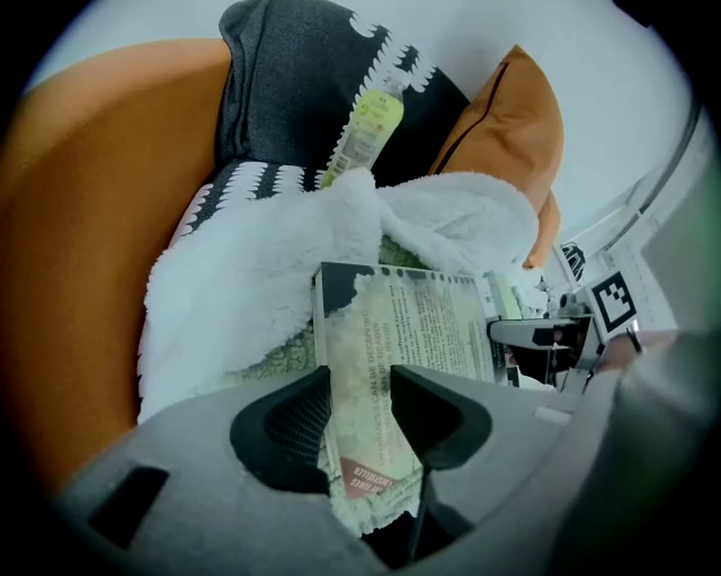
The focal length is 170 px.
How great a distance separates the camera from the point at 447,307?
0.151 m

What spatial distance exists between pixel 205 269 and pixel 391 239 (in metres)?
0.163

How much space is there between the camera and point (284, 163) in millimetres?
256

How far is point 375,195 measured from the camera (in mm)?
151

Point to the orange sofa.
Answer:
(89, 225)

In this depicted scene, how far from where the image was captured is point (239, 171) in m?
0.210

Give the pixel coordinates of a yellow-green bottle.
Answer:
(366, 124)

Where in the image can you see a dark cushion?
(281, 100)

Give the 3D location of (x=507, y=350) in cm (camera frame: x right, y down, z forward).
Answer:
(20.3, 9.4, 18.2)

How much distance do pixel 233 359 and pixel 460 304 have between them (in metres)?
0.200

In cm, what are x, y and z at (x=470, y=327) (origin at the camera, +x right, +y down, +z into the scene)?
(11.9, 4.9, 16.2)

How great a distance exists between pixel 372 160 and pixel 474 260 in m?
0.219

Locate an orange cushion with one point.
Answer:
(508, 145)

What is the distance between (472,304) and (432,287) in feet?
0.240

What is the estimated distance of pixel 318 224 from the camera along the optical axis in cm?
13.3

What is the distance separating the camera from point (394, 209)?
0.195m

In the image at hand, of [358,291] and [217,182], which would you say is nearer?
[358,291]

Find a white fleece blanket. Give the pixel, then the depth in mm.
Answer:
(259, 294), 99 mm

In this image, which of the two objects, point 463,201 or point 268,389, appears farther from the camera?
point 463,201

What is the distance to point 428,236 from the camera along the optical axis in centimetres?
19.0

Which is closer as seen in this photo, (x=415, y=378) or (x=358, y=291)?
(x=415, y=378)

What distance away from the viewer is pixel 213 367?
80 millimetres
